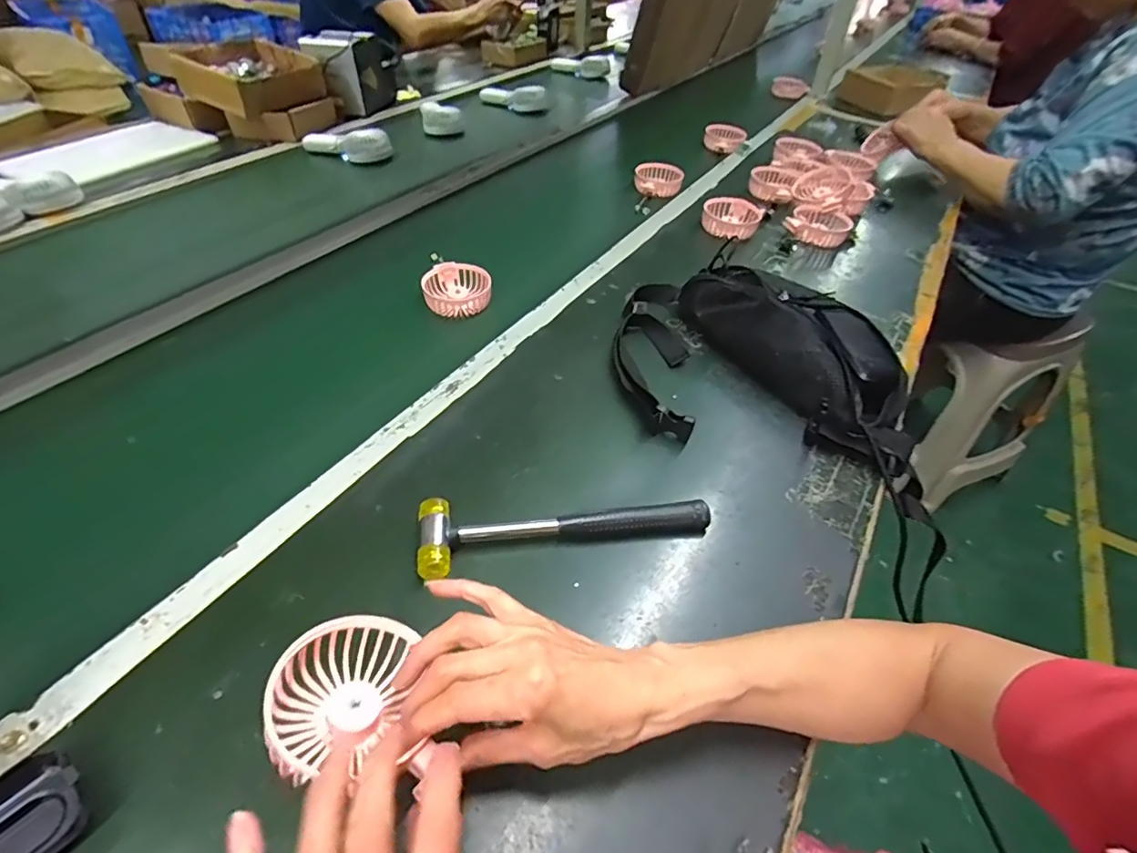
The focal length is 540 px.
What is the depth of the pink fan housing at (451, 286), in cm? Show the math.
Edges: (421, 290), (491, 290)
Physical size ≈ 9.4 cm
Size in the image = 491 - 421 = 70 px
Distance from the camera = focal length × physical size / size in the image = 540 × 9.4 / 70 = 72.5 cm
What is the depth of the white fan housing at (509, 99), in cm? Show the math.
Edges: (481, 101), (548, 98)
Physical size ≈ 16.8 cm
Size in the image = √((548 - 481)² + (101 - 98)²) = 67 px
Distance from the camera = focal length × physical size / size in the image = 540 × 16.8 / 67 = 135.4 cm
